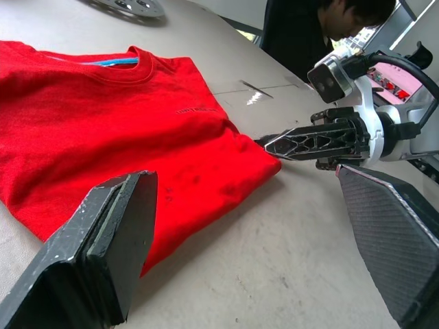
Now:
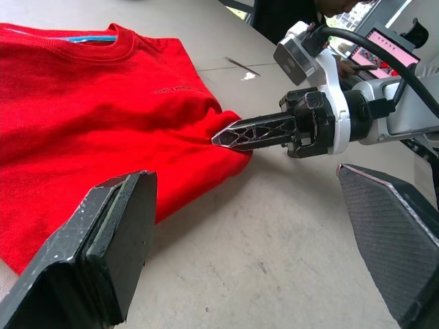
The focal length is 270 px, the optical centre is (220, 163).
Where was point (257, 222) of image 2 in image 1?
[278, 239]
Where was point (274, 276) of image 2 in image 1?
[296, 291]
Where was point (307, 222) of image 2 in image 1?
[324, 240]
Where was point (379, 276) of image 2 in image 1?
on the gripper
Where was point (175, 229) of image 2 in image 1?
[204, 244]
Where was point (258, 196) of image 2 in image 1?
[278, 214]
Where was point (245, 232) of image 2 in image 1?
[267, 248]
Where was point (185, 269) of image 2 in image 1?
[215, 282]
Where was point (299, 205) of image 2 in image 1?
[315, 224]
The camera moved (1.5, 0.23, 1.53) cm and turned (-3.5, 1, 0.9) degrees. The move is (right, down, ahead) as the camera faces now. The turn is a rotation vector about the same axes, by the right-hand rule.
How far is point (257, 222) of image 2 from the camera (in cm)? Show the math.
Match in image 1: (278, 239)
Lens distortion: small
With the camera's turn undone = (278, 239) rotated by (3.5, -1, -0.9) degrees = (273, 220)
Disparity in x = 273 - 257 = 16 px
Pixels from centre = 273 - 220 = 53 px
Depth = (focal length * move right - pixels from centre * move ahead) / disparity = (270 * 1.5 - 53 * 1.53) / 16 = (405 - 81.09) / 16 = 323.91 / 16 = 20.2 cm
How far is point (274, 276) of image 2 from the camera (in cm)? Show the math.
Match in image 1: (296, 291)
Lens distortion: small
With the camera's turn undone = (296, 291) rotated by (3.5, -1, -0.9) degrees = (291, 270)
Disparity in x = 291 - 274 = 17 px
Pixels from centre = 291 - 220 = 71 px
Depth = (focal length * move right - pixels from centre * move ahead) / disparity = (270 * 1.5 - 71 * 1.53) / 17 = (405 - 108.63) / 17 = 296.37 / 17 = 17.4 cm
